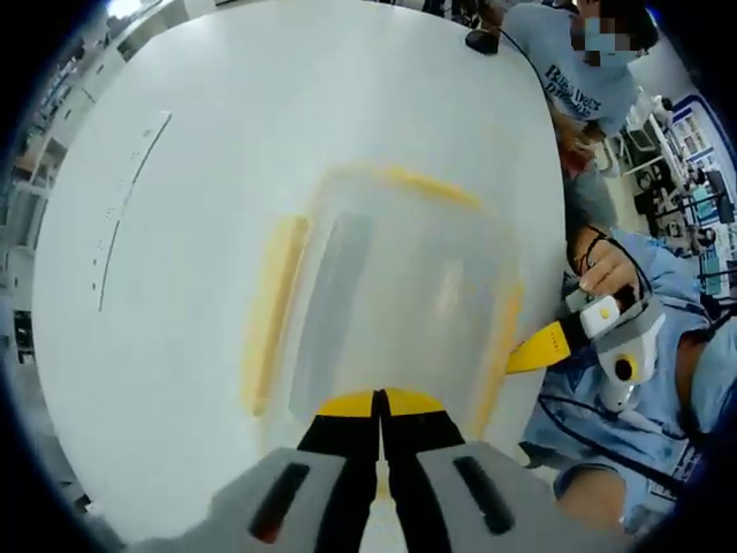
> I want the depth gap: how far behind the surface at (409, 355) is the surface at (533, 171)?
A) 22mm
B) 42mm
B
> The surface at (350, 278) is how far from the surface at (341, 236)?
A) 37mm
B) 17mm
A
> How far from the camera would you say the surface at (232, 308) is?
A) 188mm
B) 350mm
A
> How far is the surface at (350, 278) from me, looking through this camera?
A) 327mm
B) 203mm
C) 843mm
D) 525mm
B
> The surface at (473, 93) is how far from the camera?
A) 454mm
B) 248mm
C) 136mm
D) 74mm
B
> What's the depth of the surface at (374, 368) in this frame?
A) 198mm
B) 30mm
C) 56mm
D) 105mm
A
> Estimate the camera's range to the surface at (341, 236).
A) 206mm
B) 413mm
A
